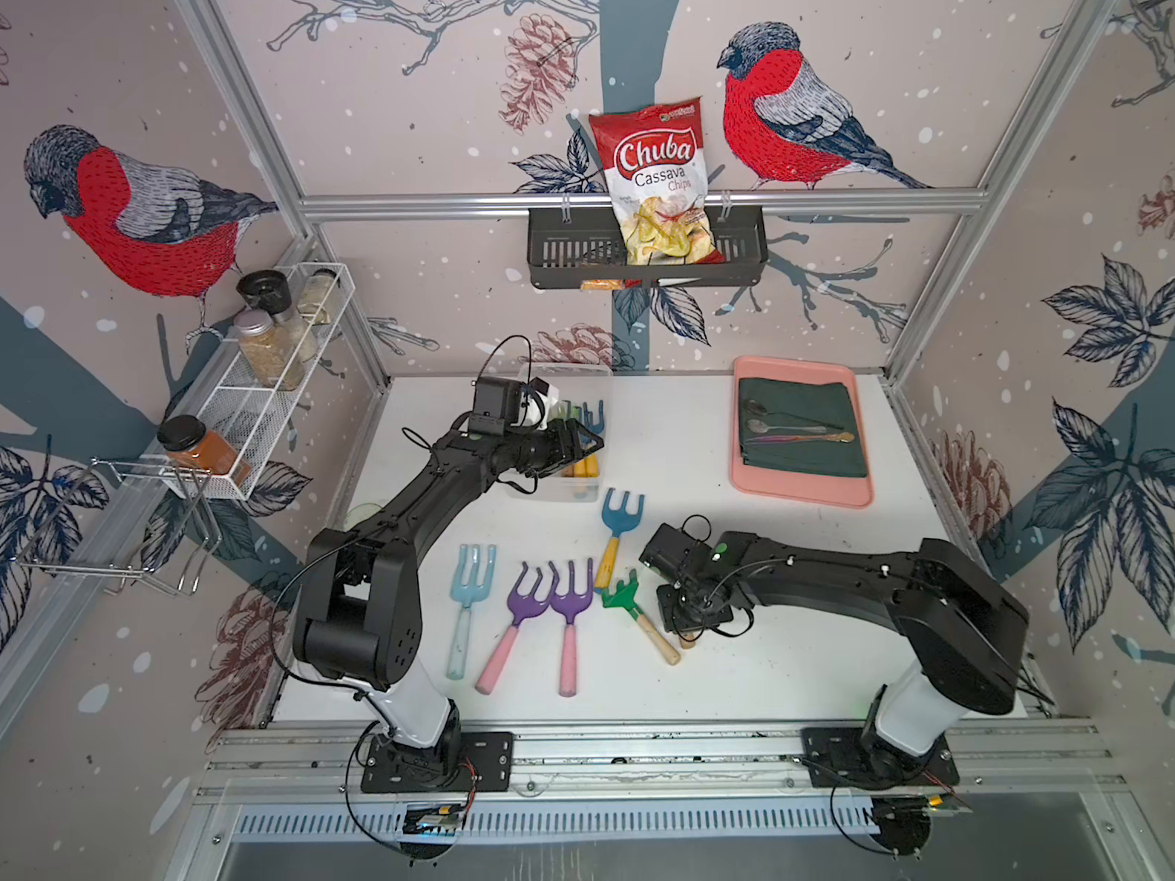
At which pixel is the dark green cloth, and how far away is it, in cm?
(787, 426), 113.6 cm
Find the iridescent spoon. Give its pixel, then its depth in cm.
(847, 436), 110.8 cm
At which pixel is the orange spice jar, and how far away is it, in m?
(186, 441), 0.599 m
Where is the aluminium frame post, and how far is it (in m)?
(255, 89), 0.815 m
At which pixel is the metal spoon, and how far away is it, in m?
(755, 424), 1.110 m
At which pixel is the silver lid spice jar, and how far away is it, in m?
(277, 361), 0.742 m
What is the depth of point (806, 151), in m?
0.916
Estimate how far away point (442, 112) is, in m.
0.867
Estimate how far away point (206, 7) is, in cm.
72.0
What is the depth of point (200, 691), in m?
0.742
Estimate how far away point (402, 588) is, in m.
0.466
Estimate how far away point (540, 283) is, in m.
0.931
